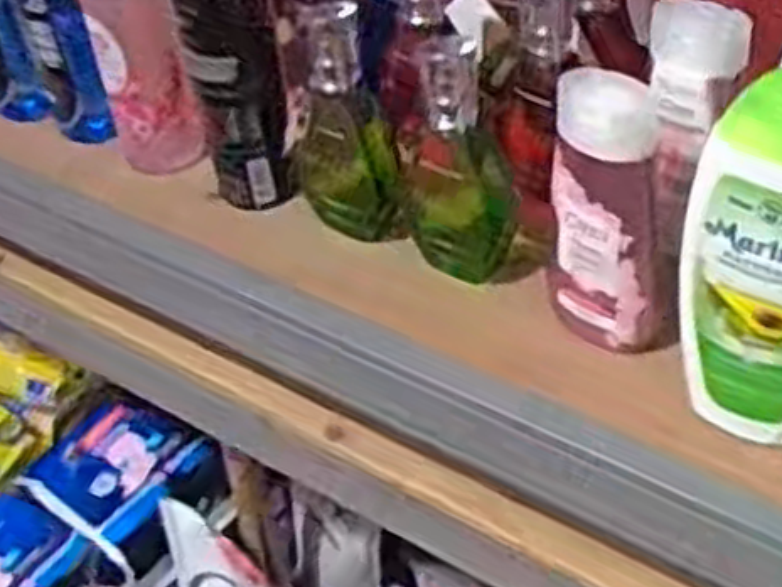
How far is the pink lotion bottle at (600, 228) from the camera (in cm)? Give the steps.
Opposite edges: (609, 70), (609, 351)
Real size ≈ 12.0 cm
Size in the image = 351 - 70 = 281 px
Focal length ≈ 1180 px
Distance = focal length · real size / size in the image = 1180 · 12.0 / 281 = 50.4 cm
